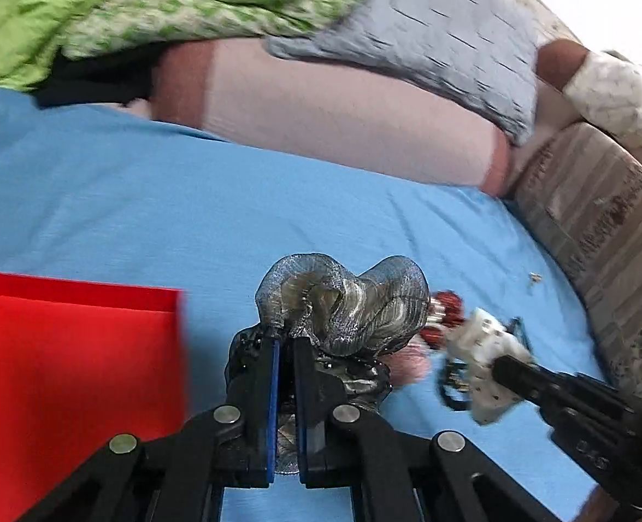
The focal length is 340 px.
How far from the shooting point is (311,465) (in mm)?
64

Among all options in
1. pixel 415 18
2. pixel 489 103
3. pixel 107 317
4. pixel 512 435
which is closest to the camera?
pixel 107 317

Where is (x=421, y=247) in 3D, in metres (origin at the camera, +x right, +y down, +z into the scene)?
(0.155, -0.020, 0.501)

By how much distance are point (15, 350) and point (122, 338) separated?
0.344ft

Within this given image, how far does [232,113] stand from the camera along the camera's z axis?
51.4cm

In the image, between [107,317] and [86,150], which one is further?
[86,150]

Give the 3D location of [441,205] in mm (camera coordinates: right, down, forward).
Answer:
(236, -106, 618)

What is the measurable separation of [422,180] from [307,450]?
2.270 feet

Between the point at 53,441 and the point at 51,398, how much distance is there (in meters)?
0.04

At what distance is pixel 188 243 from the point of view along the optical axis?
34.9 cm

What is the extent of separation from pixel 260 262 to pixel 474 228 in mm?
439

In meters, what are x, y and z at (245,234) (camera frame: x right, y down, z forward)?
(-0.089, -0.032, 0.391)

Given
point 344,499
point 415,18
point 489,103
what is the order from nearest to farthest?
point 344,499
point 415,18
point 489,103

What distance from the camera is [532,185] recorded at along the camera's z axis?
0.70 m

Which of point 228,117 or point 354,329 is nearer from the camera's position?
point 354,329

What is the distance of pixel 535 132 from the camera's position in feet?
2.28

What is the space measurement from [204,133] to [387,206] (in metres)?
0.33

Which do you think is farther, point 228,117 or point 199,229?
point 228,117

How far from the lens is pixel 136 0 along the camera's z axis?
37.9 centimetres

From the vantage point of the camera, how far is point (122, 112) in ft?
1.50

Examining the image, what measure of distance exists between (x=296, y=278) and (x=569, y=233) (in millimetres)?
750

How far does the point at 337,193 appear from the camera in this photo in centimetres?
52.1

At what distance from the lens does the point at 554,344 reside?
18.64 inches
